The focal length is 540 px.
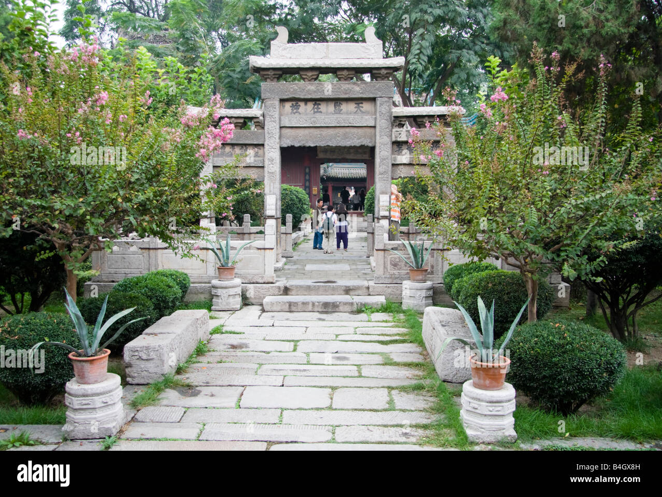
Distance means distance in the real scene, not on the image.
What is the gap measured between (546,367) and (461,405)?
2.67 feet

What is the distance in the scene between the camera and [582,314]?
892cm

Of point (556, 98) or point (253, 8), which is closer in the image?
point (556, 98)

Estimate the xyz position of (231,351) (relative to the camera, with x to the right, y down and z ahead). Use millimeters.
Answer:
(-1236, 1278, 6659)

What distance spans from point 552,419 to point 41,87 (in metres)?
5.99

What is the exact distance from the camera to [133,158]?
550cm

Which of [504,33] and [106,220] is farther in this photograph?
[504,33]

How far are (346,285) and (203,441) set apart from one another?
5915 millimetres

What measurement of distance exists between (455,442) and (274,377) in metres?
2.19

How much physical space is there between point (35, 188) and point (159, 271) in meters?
3.27

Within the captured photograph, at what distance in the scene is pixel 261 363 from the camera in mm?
6188

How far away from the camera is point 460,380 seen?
5.45 m

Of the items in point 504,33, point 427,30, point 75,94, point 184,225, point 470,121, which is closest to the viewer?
point 75,94

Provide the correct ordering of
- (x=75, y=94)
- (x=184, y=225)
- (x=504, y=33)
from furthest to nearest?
(x=504, y=33), (x=184, y=225), (x=75, y=94)

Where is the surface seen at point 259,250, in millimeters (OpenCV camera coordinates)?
(-1300, 33, 9823)

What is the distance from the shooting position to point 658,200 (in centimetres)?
594

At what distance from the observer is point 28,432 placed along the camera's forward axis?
166 inches

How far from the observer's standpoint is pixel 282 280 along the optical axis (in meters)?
10.3

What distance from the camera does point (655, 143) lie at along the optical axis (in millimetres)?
6960

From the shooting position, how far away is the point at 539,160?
18.1 ft

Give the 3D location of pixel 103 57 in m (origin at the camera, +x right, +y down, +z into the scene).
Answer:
(-2.66, -2.22, 6.25)

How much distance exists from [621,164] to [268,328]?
16.3 ft

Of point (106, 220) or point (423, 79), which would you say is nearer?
point (106, 220)
